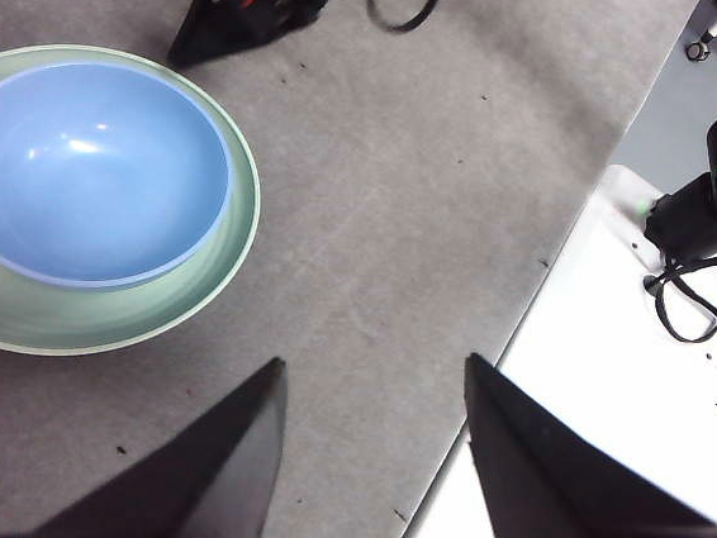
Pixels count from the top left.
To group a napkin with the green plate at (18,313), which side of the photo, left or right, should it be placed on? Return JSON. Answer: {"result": "left"}
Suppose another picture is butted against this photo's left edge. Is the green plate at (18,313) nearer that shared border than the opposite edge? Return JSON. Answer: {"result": "yes"}
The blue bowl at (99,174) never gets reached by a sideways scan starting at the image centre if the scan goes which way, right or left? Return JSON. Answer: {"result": "right"}
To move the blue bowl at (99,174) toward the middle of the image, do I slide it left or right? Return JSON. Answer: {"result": "right"}
